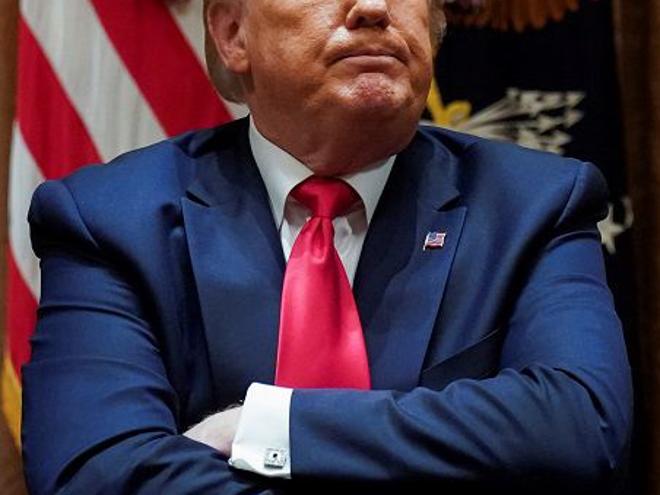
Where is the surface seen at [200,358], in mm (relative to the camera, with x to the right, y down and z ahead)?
(-176, 151, 2042)

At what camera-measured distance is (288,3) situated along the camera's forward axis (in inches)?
85.1

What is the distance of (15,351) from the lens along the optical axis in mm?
2699

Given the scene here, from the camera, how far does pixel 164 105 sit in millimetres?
2751

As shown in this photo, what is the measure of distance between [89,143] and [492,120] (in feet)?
2.61

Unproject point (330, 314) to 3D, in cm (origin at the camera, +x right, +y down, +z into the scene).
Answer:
(0, 9, 202)

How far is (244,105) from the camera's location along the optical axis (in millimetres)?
2788

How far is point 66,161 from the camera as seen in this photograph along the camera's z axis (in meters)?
2.71

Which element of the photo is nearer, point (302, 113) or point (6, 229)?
point (302, 113)

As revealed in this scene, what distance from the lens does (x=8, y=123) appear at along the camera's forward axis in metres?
2.93

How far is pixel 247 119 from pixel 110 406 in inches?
25.1

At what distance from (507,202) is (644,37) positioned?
0.99 metres

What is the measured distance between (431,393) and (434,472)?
12cm

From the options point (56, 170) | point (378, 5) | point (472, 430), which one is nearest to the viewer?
point (472, 430)

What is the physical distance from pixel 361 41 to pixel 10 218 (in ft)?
2.86

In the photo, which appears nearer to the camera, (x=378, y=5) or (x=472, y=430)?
(x=472, y=430)

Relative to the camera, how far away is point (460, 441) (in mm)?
1763

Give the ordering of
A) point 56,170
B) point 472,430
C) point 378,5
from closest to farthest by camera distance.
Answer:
point 472,430 < point 378,5 < point 56,170

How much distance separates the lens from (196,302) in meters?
2.07

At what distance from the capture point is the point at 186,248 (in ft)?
6.88

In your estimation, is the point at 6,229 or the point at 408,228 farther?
the point at 6,229

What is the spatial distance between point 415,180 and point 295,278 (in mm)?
273

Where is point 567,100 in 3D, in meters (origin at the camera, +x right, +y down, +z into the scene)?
(0.47, -0.29, 2.92)
